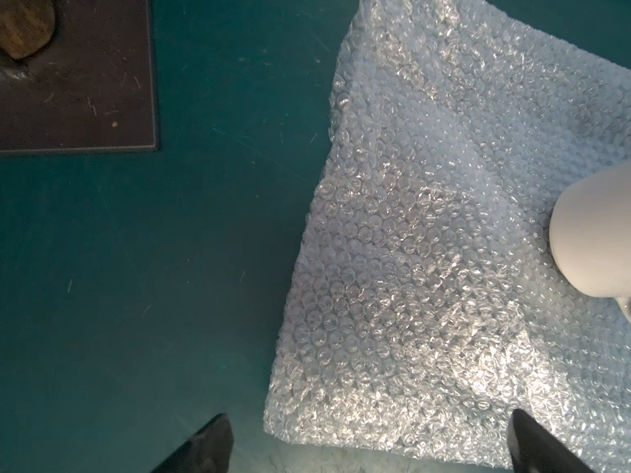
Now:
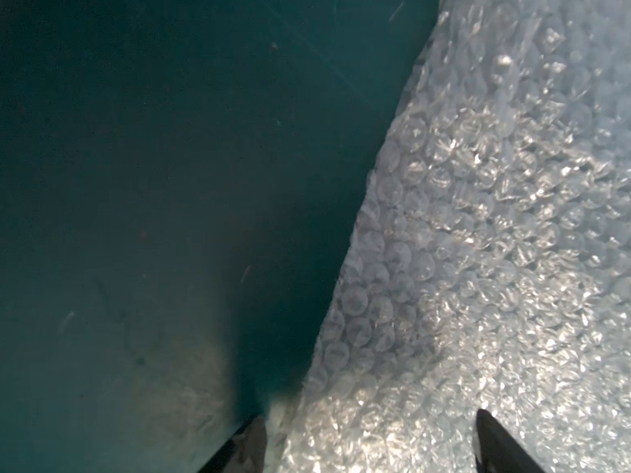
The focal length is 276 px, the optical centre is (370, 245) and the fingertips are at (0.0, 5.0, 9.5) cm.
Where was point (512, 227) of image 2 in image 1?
[396, 232]
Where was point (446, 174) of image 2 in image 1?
[350, 208]
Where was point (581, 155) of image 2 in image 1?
[421, 186]
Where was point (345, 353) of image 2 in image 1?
[303, 315]
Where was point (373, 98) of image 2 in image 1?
[307, 178]
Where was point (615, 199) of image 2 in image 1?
[452, 206]
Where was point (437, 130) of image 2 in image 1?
[339, 187]
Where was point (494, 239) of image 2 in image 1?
[387, 240]
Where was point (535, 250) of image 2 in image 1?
[414, 243]
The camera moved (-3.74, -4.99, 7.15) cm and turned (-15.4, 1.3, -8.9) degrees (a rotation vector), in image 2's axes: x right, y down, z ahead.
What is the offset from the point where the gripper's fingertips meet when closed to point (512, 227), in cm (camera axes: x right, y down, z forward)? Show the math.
In image 1: (396, 232)
Lens distortion: small
Corrected for the turn = (396, 232) rotated by (15.4, -1.3, 8.9) degrees = (399, 159)
Shift in x = 399 - 512 = -113 px
Pixels from centre = 399 - 370 = 29 px
Depth = (focal length * move right - pixels from centre * move ahead) / shift = (276 * (-3.74) - 29 * 7.15) / (-113) = (-1032.24 - 207.35) / (-113) = -1239.59 / (-113) = 11.0 cm
Right of the camera = (x - centre x) * depth / focal length = (512 - 370) * 11.0 / 276 = 5.7 cm
Down from the camera = (y - centre y) * depth / focal length = (227 - 245) * 11.0 / 276 = -0.7 cm
Offset = (right, down, depth) - fingertips = (5.7, -0.7, 11.0) - (0.0, 5.0, 9.5) = (5.7, -5.7, 1.5) cm
Between the fingers? no
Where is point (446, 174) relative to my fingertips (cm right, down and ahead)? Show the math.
In image 1: (350, 208)
Lens distortion: small
Corrected for the turn = (350, 208) rotated by (15.4, -1.3, 8.9) degrees = (354, 124)
Shift in x = 354 - 446 = -92 px
Pixels from centre = 354 - 370 = -16 px
Depth = (focal length * move right - pixels from centre * move ahead) / shift = (276 * (-3.74) - (-16) * 7.15) / (-92) = (-1032.24 - (-114.4)) / (-92) = -917.84 / (-92) = 10.0 cm
Right of the camera ≈ 2.7 cm
Down from the camera ≈ -2.4 cm
Offset = (right, down, depth) - fingertips = (2.7, -2.4, 10.0) - (0.0, 5.0, 9.5) = (2.7, -7.4, 0.5) cm
Between the fingers? no
